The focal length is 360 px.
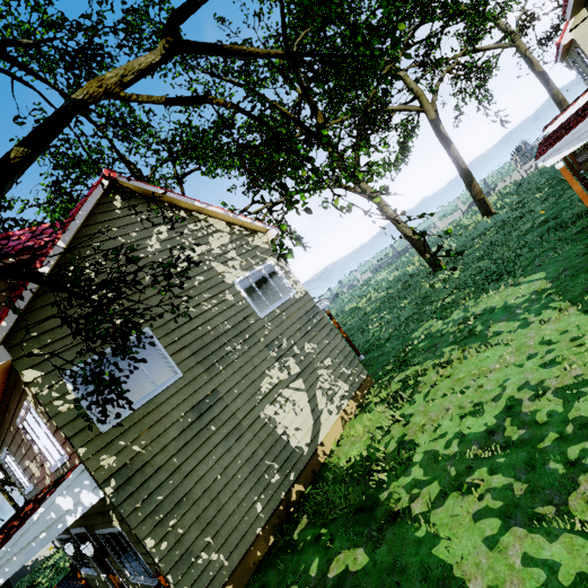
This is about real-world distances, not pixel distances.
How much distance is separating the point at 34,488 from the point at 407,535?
10376 millimetres

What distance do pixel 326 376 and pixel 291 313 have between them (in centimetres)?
226

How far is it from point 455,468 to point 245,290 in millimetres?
7092

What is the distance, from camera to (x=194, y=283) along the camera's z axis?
9873mm

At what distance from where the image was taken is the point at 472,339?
33.9 ft

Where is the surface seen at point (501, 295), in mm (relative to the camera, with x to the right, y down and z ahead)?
(6840, 30, 11806)

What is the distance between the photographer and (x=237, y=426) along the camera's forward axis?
8.74m

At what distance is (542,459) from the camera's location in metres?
5.16

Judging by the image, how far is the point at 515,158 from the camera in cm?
3790

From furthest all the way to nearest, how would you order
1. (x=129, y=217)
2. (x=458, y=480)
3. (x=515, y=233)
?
(x=515, y=233) → (x=129, y=217) → (x=458, y=480)

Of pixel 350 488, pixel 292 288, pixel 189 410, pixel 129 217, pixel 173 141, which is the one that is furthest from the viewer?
pixel 173 141

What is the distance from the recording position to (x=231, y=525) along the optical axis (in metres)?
7.63

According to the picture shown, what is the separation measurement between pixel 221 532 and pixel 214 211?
843cm

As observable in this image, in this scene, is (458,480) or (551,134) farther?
(551,134)

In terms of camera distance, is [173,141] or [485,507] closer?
[485,507]

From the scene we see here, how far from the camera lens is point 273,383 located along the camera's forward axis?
994 centimetres

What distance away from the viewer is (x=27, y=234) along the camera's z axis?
28.7 ft

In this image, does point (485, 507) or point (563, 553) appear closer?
point (563, 553)

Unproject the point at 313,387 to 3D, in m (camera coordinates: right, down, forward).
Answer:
(0.58, 2.77, 10.74)

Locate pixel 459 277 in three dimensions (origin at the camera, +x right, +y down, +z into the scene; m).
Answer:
(7.98, -0.82, 17.24)

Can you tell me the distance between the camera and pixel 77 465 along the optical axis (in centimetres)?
654

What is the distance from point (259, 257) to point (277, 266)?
720mm

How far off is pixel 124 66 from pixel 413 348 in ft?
38.5
